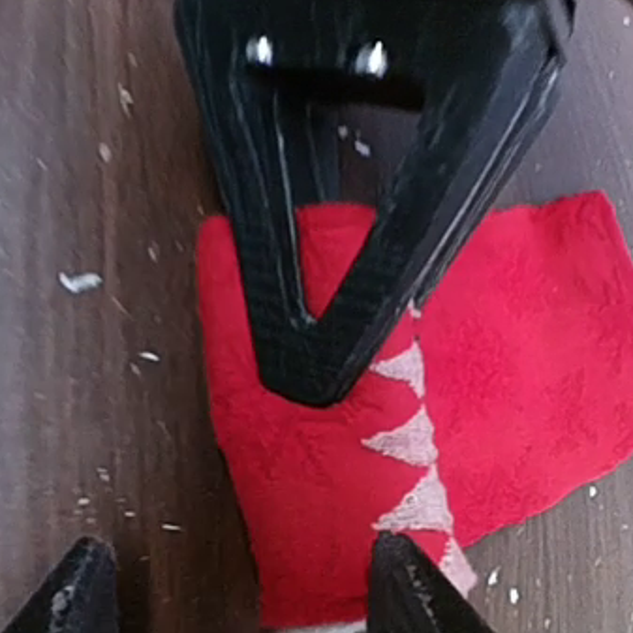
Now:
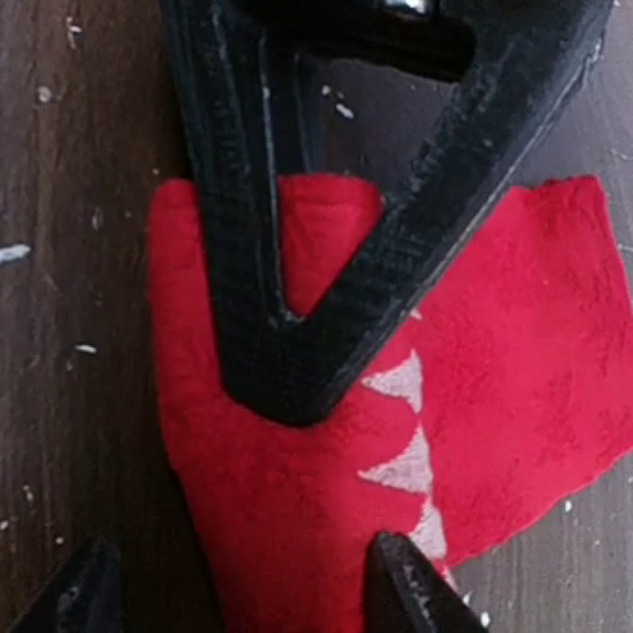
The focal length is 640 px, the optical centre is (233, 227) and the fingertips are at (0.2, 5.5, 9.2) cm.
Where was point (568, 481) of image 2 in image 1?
[585, 469]
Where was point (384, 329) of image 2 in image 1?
[382, 324]
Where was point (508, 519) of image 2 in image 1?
[523, 501]
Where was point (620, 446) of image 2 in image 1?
out of view
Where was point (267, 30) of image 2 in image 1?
[278, 90]
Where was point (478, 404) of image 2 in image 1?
[489, 398]
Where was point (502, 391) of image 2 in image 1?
[512, 387]
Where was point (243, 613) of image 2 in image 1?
[275, 571]
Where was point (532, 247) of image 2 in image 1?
[541, 258]
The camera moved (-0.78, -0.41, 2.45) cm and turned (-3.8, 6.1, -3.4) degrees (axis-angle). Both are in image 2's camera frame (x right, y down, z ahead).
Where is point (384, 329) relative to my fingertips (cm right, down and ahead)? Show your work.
Match in image 1: (382, 324)
Lens distortion: small
Without the rotation = (382, 324) rotated by (3.8, -6.1, 3.4) degrees = (306, 286)
Shift in x = 306 - 384 = -78 px
Pixels from centre = 306 - 233 = 73 px
Depth = (focal length * move right - pixels from centre * move ahead) / shift = (640 * (-0.78) - 73 * 2.45) / (-78) = (-499.2 - 178.85) / (-78) = -678.05 / (-78) = 8.7 cm
Right of the camera = (x - centre x) * depth / focal length = (384 - 233) * 8.7 / 640 = 2.1 cm
Down from the camera = (y - centre y) * depth / focal length = (329 - 227) * 8.7 / 640 = 1.4 cm
From the fingertips = (right, down, depth) - fingertips = (2.1, 1.4, 8.7) - (0.2, 5.5, 9.2) = (1.9, -4.1, -0.5) cm
Would closing now pinch that exact spot? no
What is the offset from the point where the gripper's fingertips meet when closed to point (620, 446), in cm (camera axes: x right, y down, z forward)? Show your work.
Match in image 1: out of view, so can't triangulate
Depth: about 15.1 cm
Right of the camera: about 11.0 cm
Down from the camera: about 6.2 cm
From the fingertips = (right, down, depth) - fingertips = (11.0, 6.2, 15.1) - (0.2, 5.5, 9.2) = (10.8, 0.7, 5.9) cm
Would closing now pinch that exact spot? no
